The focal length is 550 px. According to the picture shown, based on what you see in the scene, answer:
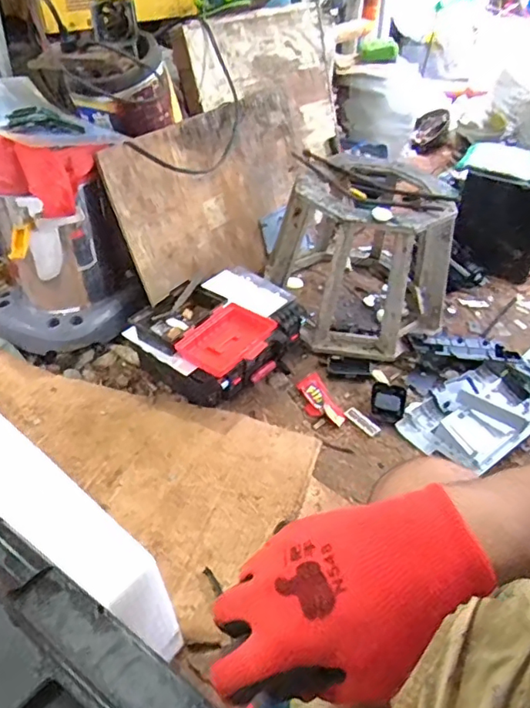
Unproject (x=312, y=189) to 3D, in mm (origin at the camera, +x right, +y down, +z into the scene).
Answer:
(110, -381, 1278)

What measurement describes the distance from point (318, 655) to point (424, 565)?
0.229 ft

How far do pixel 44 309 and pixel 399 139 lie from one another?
1.583m

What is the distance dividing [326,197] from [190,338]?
17.74 inches

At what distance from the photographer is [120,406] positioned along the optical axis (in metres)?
1.234

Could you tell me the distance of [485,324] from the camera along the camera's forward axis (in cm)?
152.3

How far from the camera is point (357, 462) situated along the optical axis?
3.774 ft

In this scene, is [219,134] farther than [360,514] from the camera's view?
Yes

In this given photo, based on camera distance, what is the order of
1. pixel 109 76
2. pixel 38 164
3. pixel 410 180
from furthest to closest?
pixel 410 180 → pixel 109 76 → pixel 38 164

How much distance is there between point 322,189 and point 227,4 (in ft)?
1.988

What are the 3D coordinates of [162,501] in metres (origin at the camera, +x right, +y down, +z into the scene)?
(-0.190, 0.274, 1.024)

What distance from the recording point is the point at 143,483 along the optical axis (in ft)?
3.489

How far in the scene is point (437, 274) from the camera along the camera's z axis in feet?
4.508

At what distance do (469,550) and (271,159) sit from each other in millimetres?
1500

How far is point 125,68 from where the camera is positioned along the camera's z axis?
3.974 ft

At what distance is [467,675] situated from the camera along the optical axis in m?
0.428

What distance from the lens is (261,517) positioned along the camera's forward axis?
0.994 meters

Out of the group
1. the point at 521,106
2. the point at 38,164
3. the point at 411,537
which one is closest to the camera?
the point at 411,537

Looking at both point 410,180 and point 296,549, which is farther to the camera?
point 410,180

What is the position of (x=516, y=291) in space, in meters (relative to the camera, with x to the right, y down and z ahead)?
(0.761, -0.188, 1.666)

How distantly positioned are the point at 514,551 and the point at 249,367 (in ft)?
3.260

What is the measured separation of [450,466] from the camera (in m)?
0.512

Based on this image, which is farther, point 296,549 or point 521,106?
point 521,106
